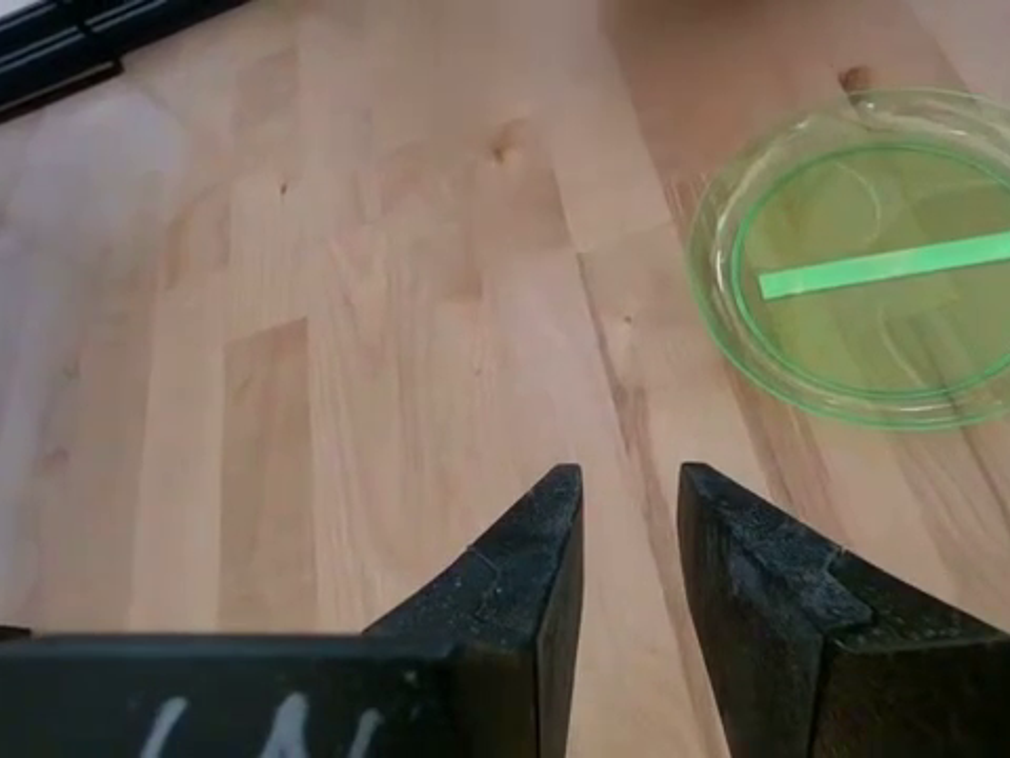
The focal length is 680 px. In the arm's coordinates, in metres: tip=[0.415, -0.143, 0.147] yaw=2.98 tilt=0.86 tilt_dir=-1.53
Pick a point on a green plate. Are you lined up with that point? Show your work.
Green plate: at (907, 255)
Spot straight below the gripper: (698, 636)
Gap right in the picture ≈ 0.098 m
Gap up in the picture ≈ 0.140 m
Picture right, in the arm's axes = (cos(yaw), sin(yaw)) = (cos(2.98), sin(2.98)) = (-0.987, 0.161)
Picture up, in the arm's axes = (-sin(yaw), cos(yaw)) = (-0.161, -0.987)
Move = gap right × picture right + gap up × picture up = 0.098 × (-0.987, 0.161) + 0.140 × (-0.161, -0.987) = (-0.119, -0.122) m
Target = tip + move = (0.415, -0.143) + (-0.119, -0.122) = (0.296, -0.265) m
Distance to move = √((-0.119)² + (-0.122)²) = 0.170 m
Lined up (within 0.02 m)? 0.170 ≥ 0.02, so no
